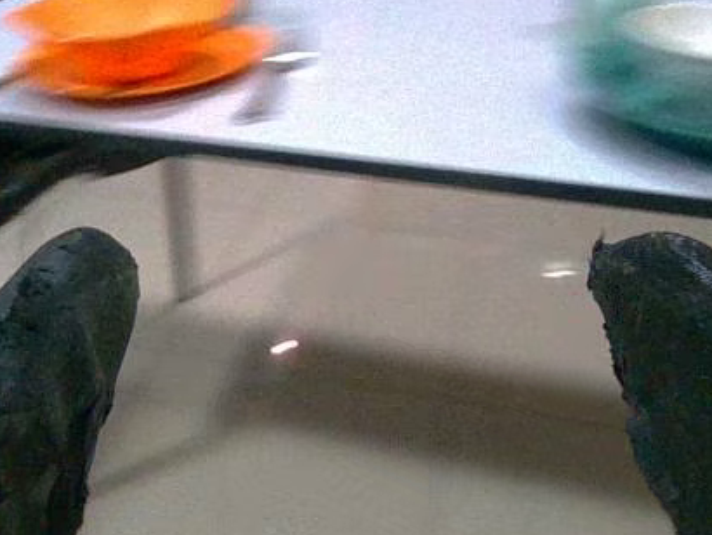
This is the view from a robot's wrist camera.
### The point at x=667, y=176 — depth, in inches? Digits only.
17.8

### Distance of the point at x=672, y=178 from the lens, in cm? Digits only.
45.0

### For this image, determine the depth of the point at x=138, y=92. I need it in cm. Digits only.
54.4

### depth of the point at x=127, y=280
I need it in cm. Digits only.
9.8

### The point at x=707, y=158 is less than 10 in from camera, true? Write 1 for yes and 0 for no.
0

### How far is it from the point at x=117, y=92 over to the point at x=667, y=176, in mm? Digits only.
404

